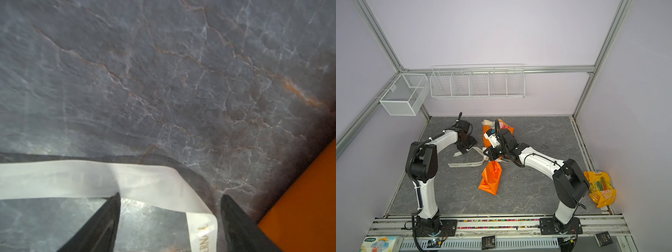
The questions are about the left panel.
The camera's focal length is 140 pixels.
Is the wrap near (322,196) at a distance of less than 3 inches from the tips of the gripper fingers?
no
